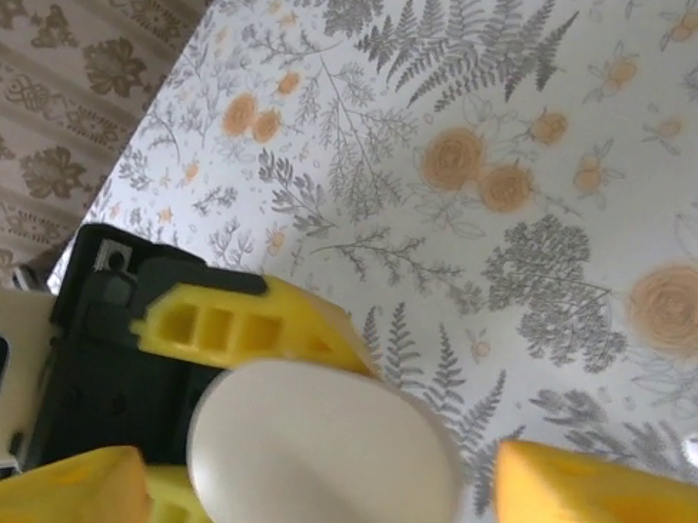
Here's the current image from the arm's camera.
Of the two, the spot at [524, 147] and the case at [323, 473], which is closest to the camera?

case at [323, 473]

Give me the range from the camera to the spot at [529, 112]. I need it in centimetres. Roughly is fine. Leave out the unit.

32

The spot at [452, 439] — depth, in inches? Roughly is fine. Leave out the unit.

4

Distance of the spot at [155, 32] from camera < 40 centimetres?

No.

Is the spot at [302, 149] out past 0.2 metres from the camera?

Yes.

